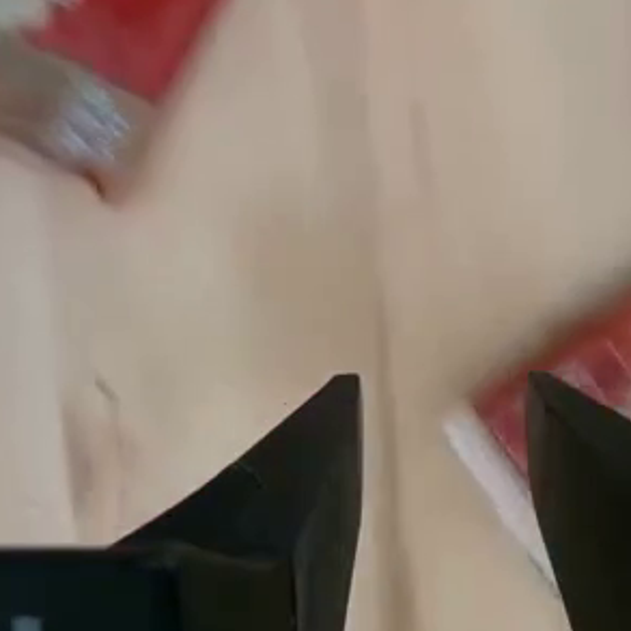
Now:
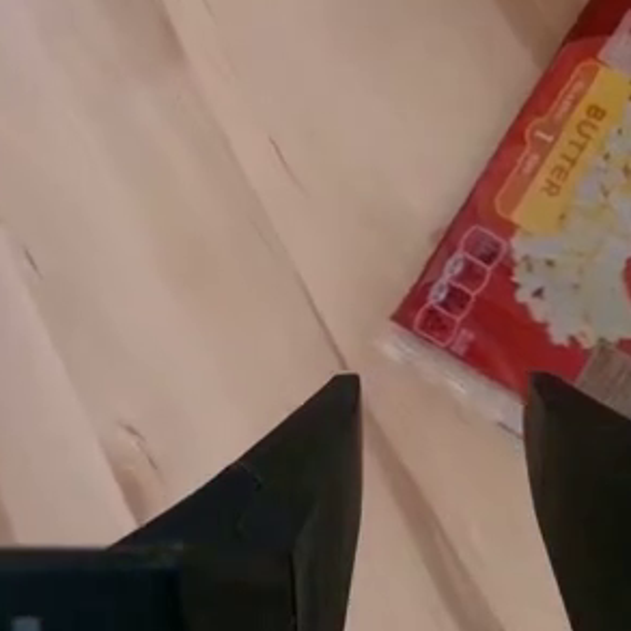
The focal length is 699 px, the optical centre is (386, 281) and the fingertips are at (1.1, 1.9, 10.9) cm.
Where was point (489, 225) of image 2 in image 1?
[622, 347]
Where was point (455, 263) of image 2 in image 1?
[565, 372]
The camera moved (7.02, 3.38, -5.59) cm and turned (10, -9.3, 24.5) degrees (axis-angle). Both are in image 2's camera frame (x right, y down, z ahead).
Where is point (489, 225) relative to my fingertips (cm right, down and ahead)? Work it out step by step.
Match in image 1: (622, 347)
Lens distortion: small
Without the rotation = (622, 347) rotated by (-10, 9.3, -24.5) degrees = (794, 338)
Disparity in x = 794 - 489 = 305 px
Pixels from centre = 794 - 386 = 408 px
Depth = (focal length × move right - pixels from centre × move ahead) / disparity = (699 × 7.02 - 408 × (-5.59)) / 305 = (4906.98 - (-2280.72)) / 305 = 7187.7 / 305 = 23.6 cm
Right of the camera = (x - centre x) × depth / focal length = (489 - 386) × 23.6 / 699 = 3.5 cm
Down from the camera = (y - centre y) × depth / focal length = (225 - 281) × 23.6 / 699 = -1.9 cm
From the fingertips = (right, down, depth) - fingertips = (3.5, -1.9, 23.6) - (1.1, 1.9, 10.9) = (2.4, -3.8, 12.7) cm
Between the fingers? no
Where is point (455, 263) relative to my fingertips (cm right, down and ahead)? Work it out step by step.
Match in image 1: (565, 372)
Lens distortion: small
Without the rotation = (565, 372) rotated by (-10, 9.3, -24.5) degrees = (748, 389)
Disparity in x = 748 - 455 = 293 px
Pixels from centre = 748 - 386 = 362 px
Depth = (focal length × move right - pixels from centre × move ahead) / disparity = (699 × 7.02 - 362 × (-5.59)) / 293 = (4906.98 - (-2023.58)) / 293 = 6930.56 / 293 = 23.7 cm
Right of the camera = (x - centre x) × depth / focal length = (455 - 386) × 23.7 / 699 = 2.3 cm
Down from the camera = (y - centre y) × depth / focal length = (263 - 281) × 23.7 / 699 = -0.6 cm
From the fingertips = (right, down, depth) - fingertips = (2.3, -0.6, 23.7) - (1.1, 1.9, 10.9) = (1.2, -2.5, 12.8) cm
Between the fingers? no
